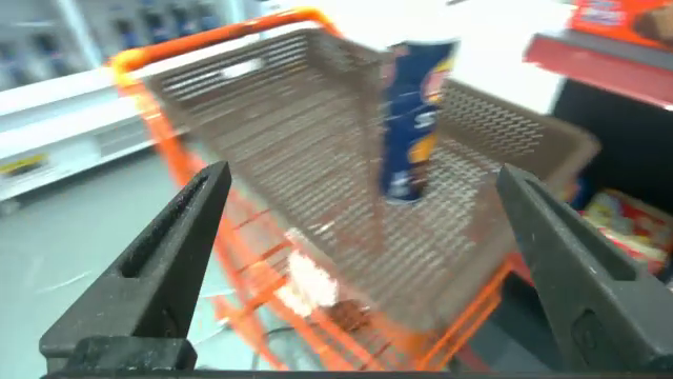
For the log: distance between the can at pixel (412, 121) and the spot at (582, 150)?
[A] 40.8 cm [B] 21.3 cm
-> [B] 21.3 cm
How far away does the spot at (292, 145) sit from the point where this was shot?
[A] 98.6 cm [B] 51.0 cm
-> [B] 51.0 cm
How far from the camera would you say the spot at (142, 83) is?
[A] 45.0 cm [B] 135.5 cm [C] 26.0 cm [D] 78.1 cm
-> [A] 45.0 cm
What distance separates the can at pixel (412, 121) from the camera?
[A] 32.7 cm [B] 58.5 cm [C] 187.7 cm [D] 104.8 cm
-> [A] 32.7 cm
